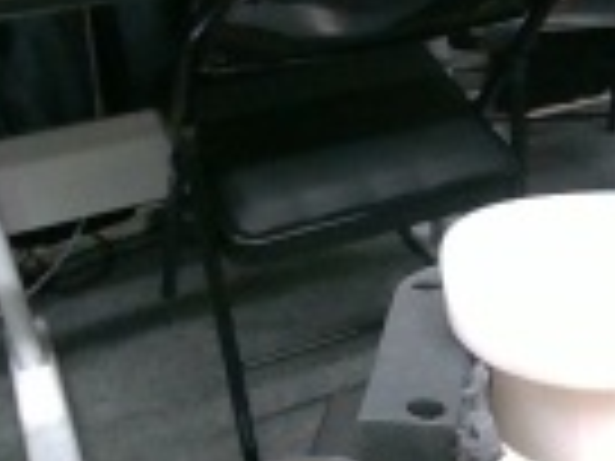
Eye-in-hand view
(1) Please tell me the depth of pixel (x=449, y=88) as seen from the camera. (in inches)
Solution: 54.8 inches from the camera.
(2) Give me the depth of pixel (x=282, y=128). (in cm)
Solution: It's 129.4 centimetres away.
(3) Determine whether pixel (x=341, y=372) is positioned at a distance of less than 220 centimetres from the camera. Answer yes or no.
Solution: yes
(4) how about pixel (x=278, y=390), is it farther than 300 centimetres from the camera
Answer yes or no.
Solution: no
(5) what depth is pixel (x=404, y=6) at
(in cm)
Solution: Roughly 111.7 centimetres from the viewpoint.
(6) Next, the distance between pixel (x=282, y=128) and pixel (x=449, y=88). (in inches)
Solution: Best guess: 10.2 inches.
